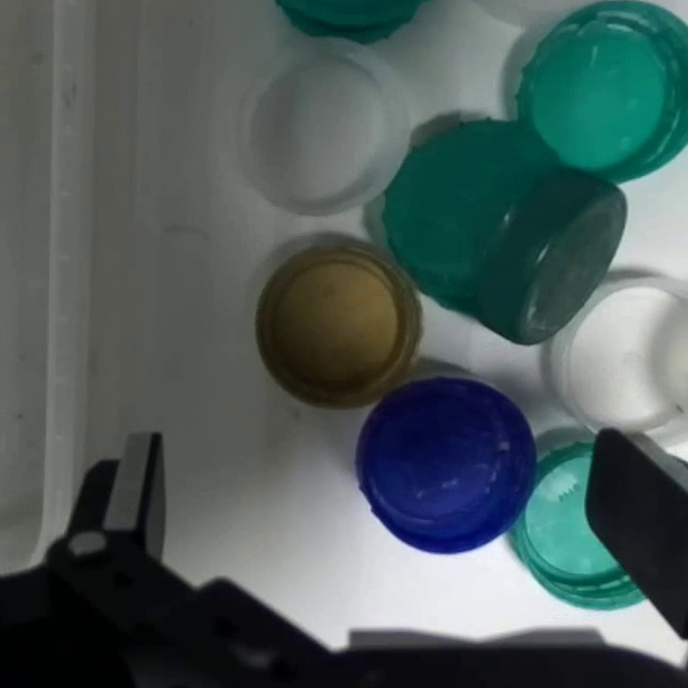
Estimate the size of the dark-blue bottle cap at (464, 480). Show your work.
Physical span ≈ 4.3 cm
Edges: (383, 399), (510, 526)
Span in pixels = sqrt((510 - 383)^2 + (526 - 399)^2) = 180 px
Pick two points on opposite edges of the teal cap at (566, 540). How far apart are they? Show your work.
Physical span ≈ 4.1 cm
Edges: (539, 459), (589, 609)
Span in pixels = sqrt((589 - 539)^2 + (609 - 459)^2) = 158 px
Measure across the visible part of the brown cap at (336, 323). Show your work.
Physical span ≈ 4.2 cm
Edges: (278, 265), (397, 385)
Span in pixels = sqrt((397 - 278)^2 + (385 - 265)^2) = 169 px
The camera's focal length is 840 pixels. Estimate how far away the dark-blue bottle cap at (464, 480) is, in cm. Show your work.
Depth = focal length * physical span / span in pixels = 840 * 4.3 / 180 = 20.1 cm
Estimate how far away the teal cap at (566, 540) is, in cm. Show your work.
Depth = focal length * physical span / span in pixels = 840 * 4.1 / 158 = 21.8 cm
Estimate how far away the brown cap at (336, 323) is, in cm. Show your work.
Depth = focal length * physical span / span in pixels = 840 * 4.2 / 169 = 20.9 cm
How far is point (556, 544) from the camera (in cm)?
21.0
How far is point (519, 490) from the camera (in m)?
0.20
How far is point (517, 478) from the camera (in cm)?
20.0
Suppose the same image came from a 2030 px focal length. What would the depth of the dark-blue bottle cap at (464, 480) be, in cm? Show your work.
Depth = focal length * physical span / span in pixels = 2030 * 4.3 / 180 = 48.5 cm
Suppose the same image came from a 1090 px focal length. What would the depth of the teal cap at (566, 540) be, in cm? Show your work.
Depth = focal length * physical span / span in pixels = 1090 * 4.1 / 158 = 28.3 cm
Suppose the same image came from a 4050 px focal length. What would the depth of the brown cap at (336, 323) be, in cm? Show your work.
Depth = focal length * physical span / span in pixels = 4050 * 4.2 / 169 = 100.7 cm
